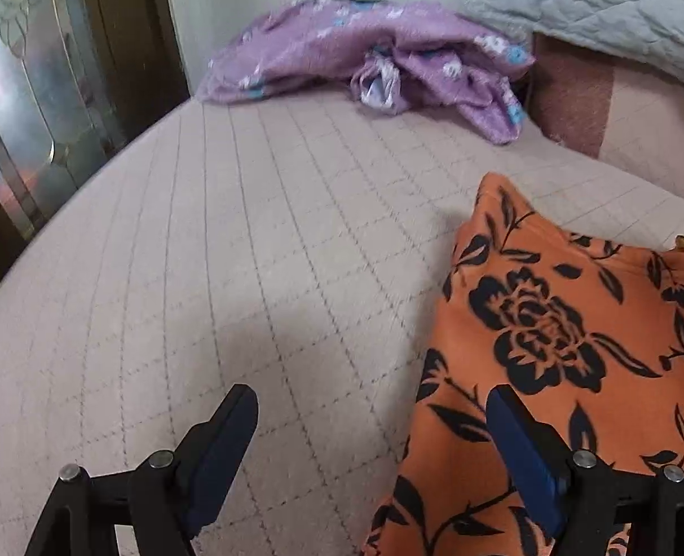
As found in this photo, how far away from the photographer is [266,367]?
0.182 m

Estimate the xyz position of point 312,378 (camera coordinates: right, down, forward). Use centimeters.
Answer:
(-1.6, 5.3, 17.6)

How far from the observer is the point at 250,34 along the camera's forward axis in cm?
53.1

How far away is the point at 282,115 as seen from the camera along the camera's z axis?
389 millimetres

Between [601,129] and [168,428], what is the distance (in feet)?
1.769

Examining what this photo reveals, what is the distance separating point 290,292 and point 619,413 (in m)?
0.202

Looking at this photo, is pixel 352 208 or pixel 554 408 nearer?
pixel 554 408

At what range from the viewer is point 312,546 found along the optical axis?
0.119 metres

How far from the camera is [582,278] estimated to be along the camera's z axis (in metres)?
0.178

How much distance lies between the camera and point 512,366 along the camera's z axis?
0.468 ft

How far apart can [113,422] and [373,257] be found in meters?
0.198

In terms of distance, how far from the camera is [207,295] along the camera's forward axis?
0.714 ft

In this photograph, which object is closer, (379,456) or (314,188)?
(379,456)

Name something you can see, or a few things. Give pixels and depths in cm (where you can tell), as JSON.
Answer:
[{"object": "crumpled purple garment", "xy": [382, 61], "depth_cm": 32.9}, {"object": "orange floral garment", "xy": [613, 394], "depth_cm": 12.8}, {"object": "quilted bed", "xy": [235, 259], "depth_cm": 23.7}, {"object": "grey quilt", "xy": [653, 16]}]

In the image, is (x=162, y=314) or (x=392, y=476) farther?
(x=162, y=314)

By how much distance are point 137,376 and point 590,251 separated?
1.014 ft

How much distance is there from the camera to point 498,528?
94mm

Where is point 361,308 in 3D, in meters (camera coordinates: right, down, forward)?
(0.011, 0.018, 0.202)
